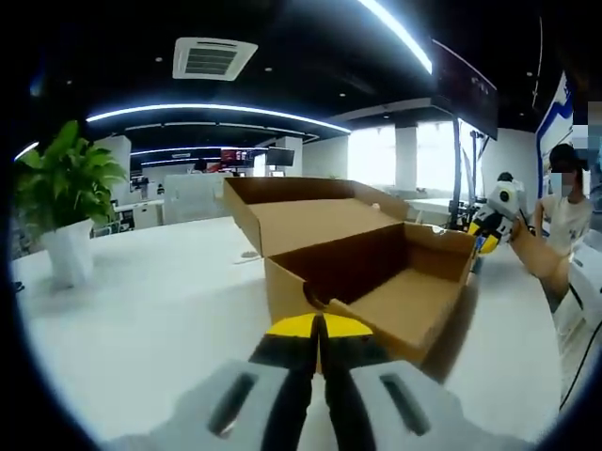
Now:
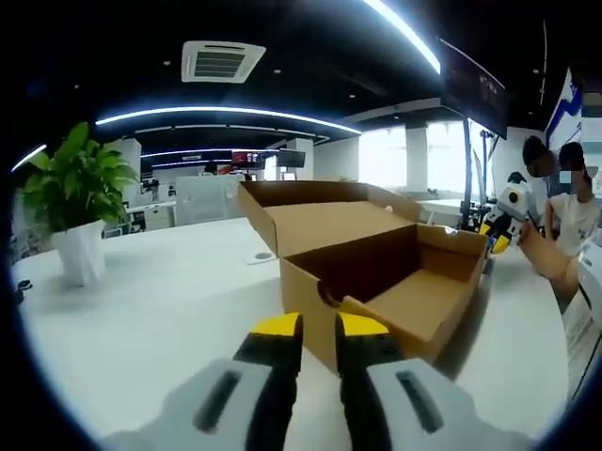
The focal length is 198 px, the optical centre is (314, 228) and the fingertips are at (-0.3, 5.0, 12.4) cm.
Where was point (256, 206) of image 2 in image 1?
[241, 203]
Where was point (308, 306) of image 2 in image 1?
[292, 307]
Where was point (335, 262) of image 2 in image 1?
[320, 261]
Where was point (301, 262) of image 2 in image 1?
[286, 262]
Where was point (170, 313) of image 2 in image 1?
[158, 313]
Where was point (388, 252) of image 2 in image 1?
[374, 251]
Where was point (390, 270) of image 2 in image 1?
[377, 269]
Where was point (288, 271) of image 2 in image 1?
[272, 271]
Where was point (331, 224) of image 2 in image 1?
[317, 222]
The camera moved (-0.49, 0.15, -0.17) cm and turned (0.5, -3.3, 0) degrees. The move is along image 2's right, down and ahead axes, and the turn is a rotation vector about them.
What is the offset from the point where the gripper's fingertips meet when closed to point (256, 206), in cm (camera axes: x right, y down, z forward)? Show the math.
Same point in image 1: (241, 203)
Lens distortion: small
Without the rotation = (241, 203) rotated by (-0.5, 3.3, 0) degrees = (254, 205)
Disparity in x = 254 - 256 = -2 px, too small to triangulate
Depth ≈ 22.7 cm
Right of the camera ≈ -6.9 cm
Down from the camera ≈ -2.7 cm
Offset = (right, down, depth) - fingertips = (-6.9, -2.7, 22.7) - (-0.3, 5.0, 12.4) = (-6.6, -7.7, 10.3) cm
Between the fingers? no
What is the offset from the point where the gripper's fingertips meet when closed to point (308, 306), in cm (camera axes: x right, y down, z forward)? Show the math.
Same point in image 1: (292, 307)
Lens distortion: small
Without the rotation = (292, 307) rotated by (-0.5, 3.3, 0) degrees = (303, 309)
Disparity in x = 303 - 308 = -5 px, too small to triangulate
Depth ≈ 15.1 cm
Right of the camera ≈ -0.5 cm
Down from the camera ≈ 6.3 cm
Offset = (right, down, depth) - fingertips = (-0.5, 6.3, 15.1) - (-0.3, 5.0, 12.4) = (-0.2, 1.3, 2.7) cm
Between the fingers? no
